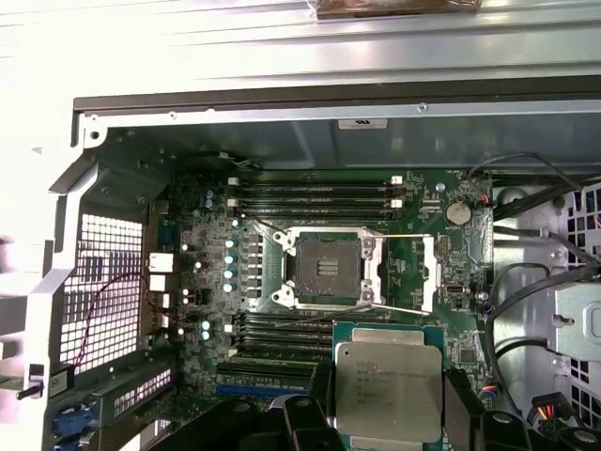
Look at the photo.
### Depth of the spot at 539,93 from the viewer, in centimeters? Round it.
Around 18 centimeters.

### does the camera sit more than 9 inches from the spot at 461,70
Yes.

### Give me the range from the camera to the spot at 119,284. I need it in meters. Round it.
It's 0.29 meters away.

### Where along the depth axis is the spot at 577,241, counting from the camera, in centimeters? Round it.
29 centimeters, roughly.

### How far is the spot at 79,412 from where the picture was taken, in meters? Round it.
Maybe 0.23 meters.

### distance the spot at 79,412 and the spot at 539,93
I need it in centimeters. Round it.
About 32 centimeters.

